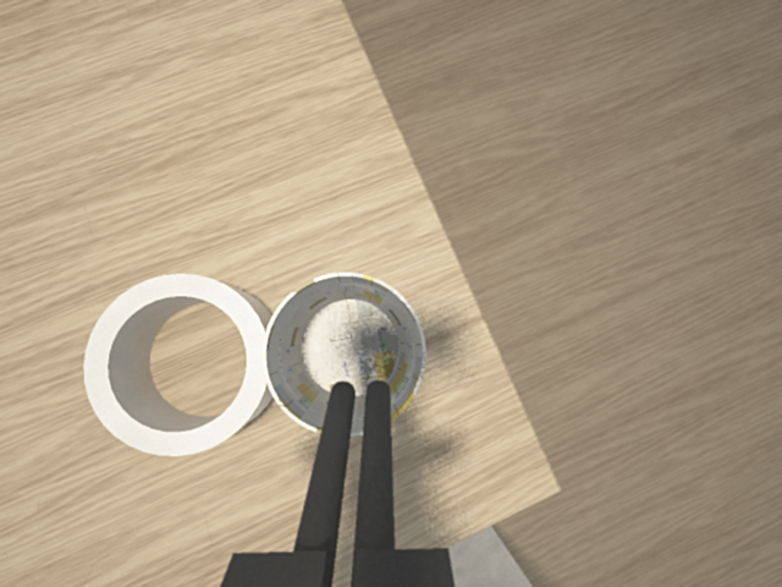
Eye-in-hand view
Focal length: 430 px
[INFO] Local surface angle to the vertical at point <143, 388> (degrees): 0
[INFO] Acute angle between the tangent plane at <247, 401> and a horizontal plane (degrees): 0
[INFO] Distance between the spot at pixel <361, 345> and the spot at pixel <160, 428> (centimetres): 12.7
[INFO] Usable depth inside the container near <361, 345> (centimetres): 9.7
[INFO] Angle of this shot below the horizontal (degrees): 83
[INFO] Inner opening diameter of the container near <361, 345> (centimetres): 7.1
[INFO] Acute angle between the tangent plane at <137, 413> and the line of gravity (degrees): 1
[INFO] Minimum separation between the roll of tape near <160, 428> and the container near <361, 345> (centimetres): 0.9
